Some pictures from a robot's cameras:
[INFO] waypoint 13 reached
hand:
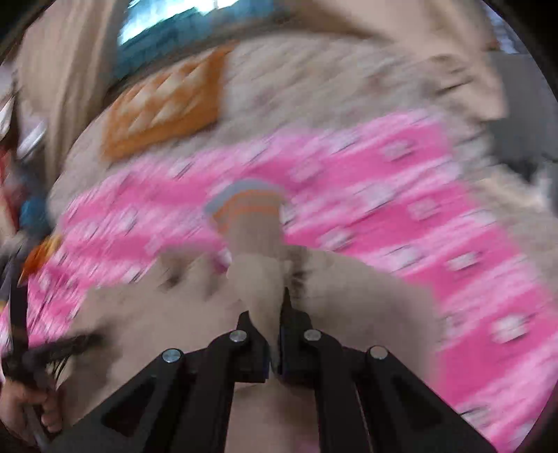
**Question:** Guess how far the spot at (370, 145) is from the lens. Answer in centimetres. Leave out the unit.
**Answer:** 35.1

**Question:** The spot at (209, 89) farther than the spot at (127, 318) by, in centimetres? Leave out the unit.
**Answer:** 12.6

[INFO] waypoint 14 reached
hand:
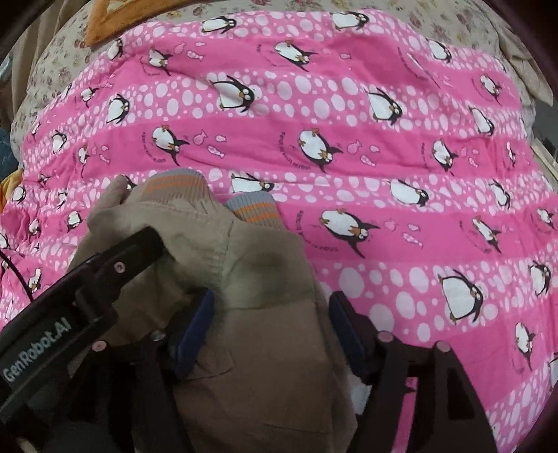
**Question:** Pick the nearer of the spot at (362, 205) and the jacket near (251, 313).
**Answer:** jacket near (251, 313)

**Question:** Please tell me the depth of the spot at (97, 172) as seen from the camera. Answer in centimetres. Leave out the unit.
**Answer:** 24.9

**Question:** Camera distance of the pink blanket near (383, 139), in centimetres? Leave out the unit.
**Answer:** 21.6

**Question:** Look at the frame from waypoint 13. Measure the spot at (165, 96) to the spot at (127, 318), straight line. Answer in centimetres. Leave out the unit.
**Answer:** 49.9

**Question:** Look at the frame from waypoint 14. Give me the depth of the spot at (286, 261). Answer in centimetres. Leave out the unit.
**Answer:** 12.5

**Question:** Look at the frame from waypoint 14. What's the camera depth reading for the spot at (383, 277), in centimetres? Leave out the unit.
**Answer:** 14.2

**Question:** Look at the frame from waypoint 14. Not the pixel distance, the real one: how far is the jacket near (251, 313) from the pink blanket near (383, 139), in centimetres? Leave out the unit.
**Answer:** 24.4

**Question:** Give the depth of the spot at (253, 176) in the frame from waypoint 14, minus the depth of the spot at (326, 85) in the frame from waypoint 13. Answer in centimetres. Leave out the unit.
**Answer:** -10.8

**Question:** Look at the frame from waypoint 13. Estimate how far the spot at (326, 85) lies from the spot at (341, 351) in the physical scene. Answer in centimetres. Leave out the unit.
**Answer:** 47.0

